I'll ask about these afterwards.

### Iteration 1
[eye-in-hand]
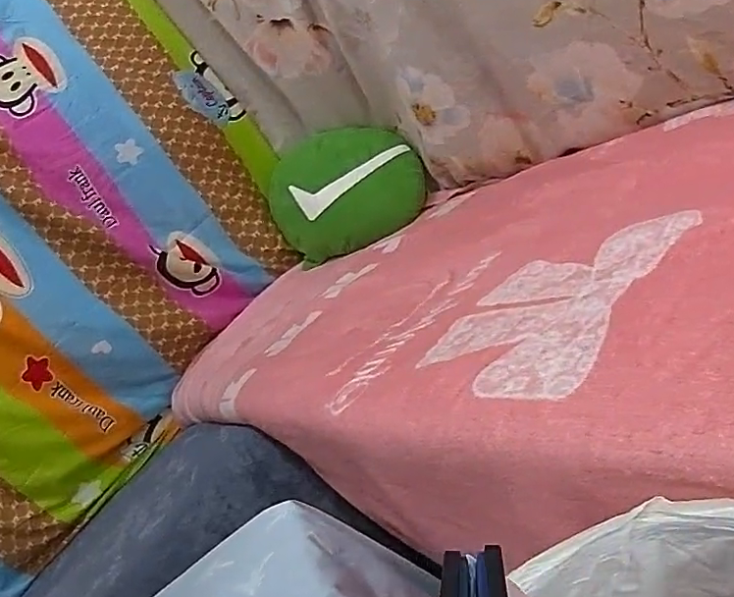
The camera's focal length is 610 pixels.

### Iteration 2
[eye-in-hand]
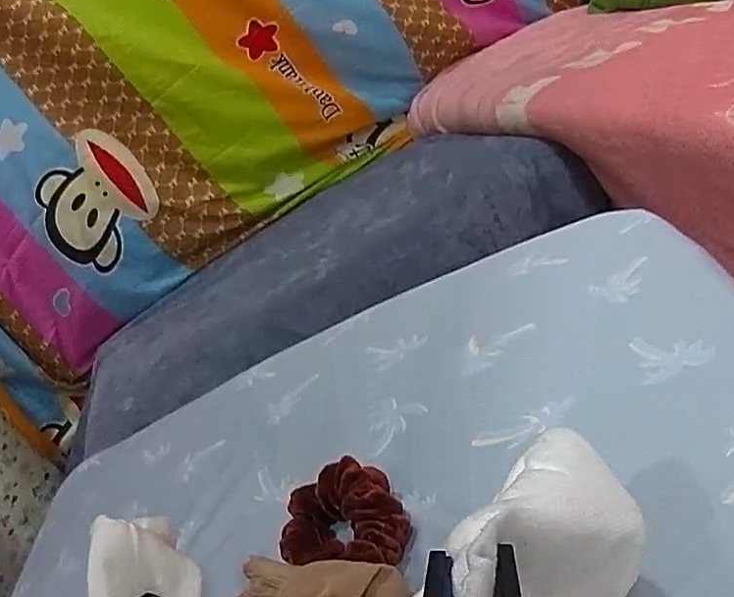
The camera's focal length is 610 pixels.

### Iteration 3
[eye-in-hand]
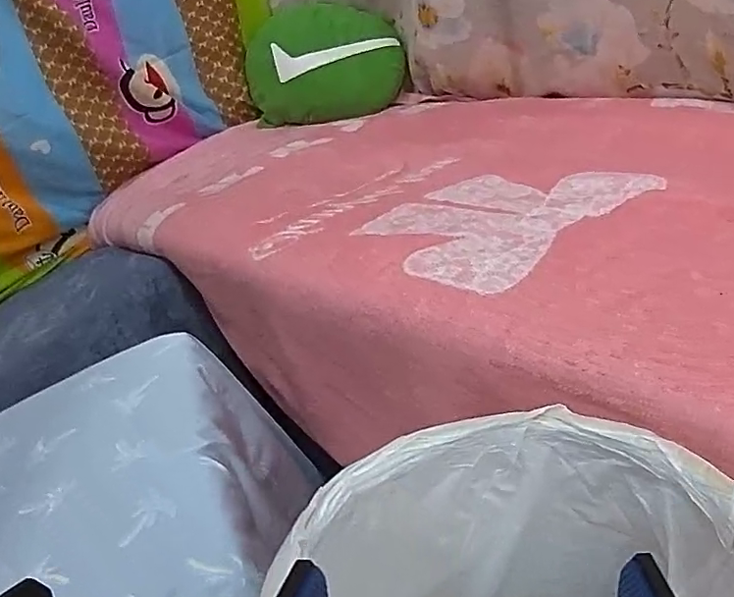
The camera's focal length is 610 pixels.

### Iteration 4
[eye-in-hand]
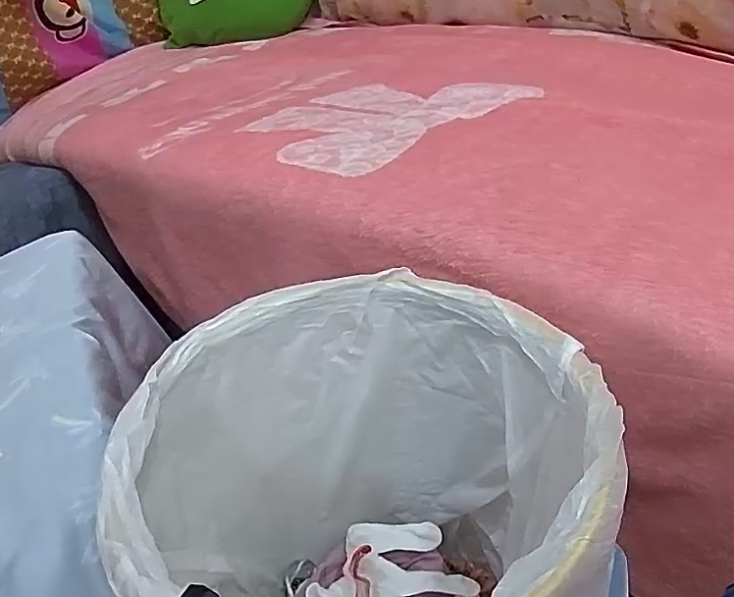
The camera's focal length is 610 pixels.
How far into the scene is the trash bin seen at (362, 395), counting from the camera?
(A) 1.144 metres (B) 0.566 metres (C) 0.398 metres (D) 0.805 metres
(C) 0.398 metres
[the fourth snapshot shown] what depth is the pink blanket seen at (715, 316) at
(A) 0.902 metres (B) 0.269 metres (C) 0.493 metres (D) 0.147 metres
(B) 0.269 metres
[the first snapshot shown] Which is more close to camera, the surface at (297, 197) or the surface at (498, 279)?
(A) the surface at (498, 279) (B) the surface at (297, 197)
(A) the surface at (498, 279)
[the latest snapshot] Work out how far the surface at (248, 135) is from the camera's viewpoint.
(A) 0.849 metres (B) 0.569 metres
(B) 0.569 metres
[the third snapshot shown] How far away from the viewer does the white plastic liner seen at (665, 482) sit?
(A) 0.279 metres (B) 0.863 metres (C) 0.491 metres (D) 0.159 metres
(A) 0.279 metres
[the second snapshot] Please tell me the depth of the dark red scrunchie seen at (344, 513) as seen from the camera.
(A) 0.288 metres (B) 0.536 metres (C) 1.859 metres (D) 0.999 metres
(A) 0.288 metres
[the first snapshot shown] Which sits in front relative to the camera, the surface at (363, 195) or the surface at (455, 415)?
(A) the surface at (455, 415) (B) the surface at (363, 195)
(A) the surface at (455, 415)
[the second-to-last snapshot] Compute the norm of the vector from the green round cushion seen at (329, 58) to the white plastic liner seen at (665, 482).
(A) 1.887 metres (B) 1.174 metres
(B) 1.174 metres
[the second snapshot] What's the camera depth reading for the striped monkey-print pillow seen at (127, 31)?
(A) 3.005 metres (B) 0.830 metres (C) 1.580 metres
(B) 0.830 metres
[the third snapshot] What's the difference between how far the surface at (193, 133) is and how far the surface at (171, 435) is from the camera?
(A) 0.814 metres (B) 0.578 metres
(A) 0.814 metres
